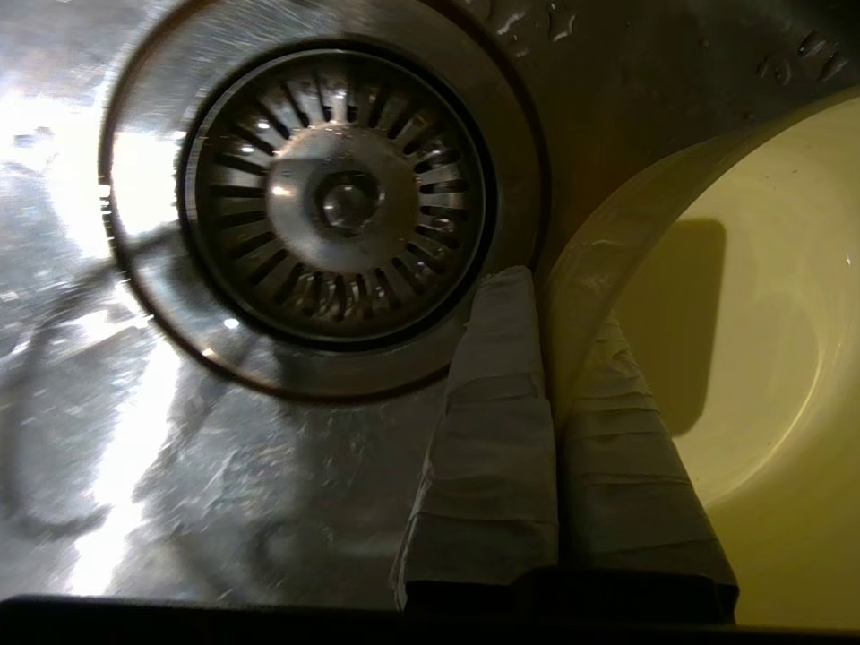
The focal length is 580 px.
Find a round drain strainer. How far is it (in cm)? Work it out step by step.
Position in the image: (335, 182)
Edge pixels: (186, 213), (484, 183)
Apparent size = √((484 - 186)² + (213 - 183)²) = 300 px
Actual size ≈ 8.5 cm
Distance from the camera = focal length · actual size / apparent size = 580 · 8.5 / 300 = 16.4 cm
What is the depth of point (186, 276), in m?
0.16
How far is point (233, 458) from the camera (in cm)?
18.2
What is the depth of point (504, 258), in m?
0.18
